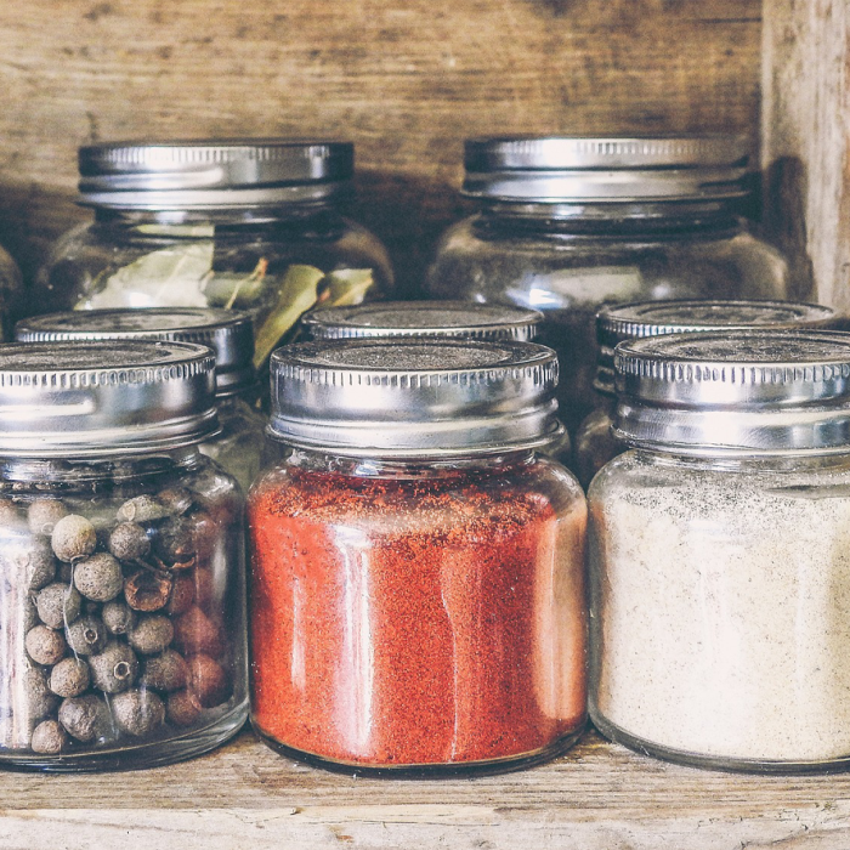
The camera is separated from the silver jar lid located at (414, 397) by 31.7 centimetres.
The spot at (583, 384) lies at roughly 39.1 centimetres from the camera.
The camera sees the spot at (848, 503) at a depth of 32.1 centimetres.
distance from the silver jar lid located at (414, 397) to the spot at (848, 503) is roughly 7.3 centimetres
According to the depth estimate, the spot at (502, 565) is 32.3 centimetres from the camera.
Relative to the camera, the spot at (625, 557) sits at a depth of 33.5 centimetres.
